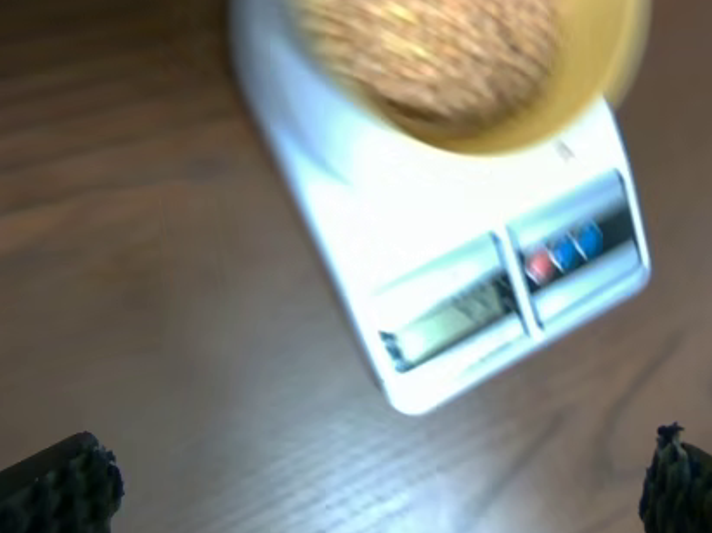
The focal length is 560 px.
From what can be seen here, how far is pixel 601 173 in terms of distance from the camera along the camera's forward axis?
0.263m

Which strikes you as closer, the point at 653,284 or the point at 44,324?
the point at 44,324

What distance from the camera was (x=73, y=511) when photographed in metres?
0.088

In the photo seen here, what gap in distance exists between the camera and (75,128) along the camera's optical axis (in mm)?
225

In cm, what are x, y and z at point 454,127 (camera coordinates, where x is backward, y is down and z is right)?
(-20.8, -5.2, 3.7)

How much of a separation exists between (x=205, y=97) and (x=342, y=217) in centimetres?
7.6

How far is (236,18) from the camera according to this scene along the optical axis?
222mm

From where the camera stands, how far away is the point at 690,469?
84 millimetres

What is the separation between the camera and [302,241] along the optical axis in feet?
0.821

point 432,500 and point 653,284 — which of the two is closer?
point 432,500

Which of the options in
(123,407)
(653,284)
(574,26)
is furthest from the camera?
(653,284)

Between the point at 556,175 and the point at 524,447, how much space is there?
0.140m

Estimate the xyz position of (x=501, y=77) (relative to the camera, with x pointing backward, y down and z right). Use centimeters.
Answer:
(-21.4, -7.3, 5.6)

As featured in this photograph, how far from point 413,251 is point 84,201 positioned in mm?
134

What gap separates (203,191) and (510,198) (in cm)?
13.3

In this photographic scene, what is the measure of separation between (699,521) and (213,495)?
211 millimetres

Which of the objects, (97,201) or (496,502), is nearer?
(97,201)

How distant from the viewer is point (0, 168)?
219 mm

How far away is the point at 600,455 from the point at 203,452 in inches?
8.19

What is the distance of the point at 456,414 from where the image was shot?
27.5cm

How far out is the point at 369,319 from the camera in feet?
0.781

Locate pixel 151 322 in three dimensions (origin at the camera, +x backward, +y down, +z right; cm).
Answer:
(-23.6, 2.3, -8.4)

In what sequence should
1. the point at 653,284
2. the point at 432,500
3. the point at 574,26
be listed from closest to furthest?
the point at 574,26
the point at 432,500
the point at 653,284
